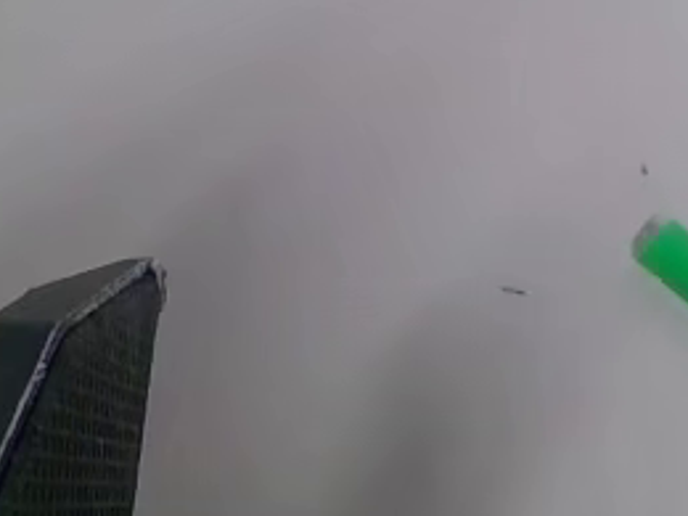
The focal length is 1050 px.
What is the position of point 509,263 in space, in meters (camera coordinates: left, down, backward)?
(-0.036, 0.001, -0.231)

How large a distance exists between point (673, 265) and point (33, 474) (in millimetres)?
195

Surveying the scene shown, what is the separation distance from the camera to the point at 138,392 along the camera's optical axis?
95mm

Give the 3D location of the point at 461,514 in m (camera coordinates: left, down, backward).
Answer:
(-0.022, 0.047, -0.193)

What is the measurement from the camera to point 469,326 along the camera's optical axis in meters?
0.219

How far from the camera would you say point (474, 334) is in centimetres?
21.8

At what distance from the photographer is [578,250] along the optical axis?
239 millimetres

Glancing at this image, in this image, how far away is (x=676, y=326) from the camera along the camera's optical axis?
232mm

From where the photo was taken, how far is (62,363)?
7.4cm

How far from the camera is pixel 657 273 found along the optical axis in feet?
0.786

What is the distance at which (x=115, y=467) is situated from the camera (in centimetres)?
8.6

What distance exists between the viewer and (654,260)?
240 millimetres

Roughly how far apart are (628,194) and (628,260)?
0.066ft

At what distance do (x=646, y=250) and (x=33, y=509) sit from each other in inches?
7.74

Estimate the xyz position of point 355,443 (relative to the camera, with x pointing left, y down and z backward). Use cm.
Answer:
(-0.2, 3.4, -19.6)

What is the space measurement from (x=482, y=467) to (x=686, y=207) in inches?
3.69
